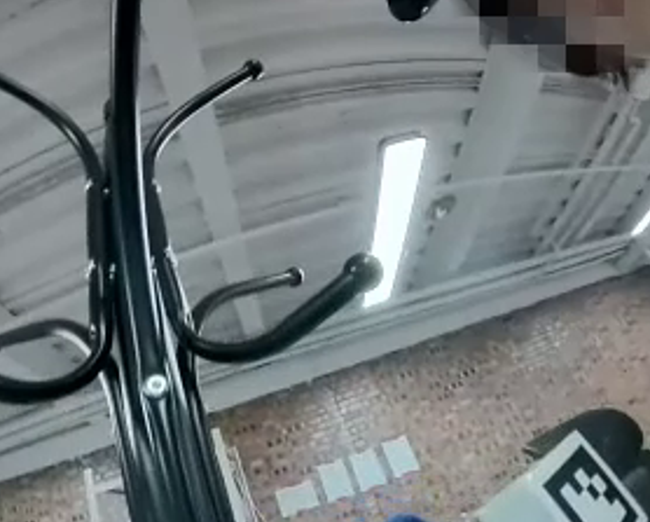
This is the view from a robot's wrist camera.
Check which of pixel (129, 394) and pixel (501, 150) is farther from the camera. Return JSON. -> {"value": "pixel (501, 150)"}
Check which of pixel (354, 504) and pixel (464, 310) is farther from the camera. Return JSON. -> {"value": "pixel (464, 310)"}
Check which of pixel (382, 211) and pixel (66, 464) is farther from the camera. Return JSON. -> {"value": "pixel (66, 464)"}
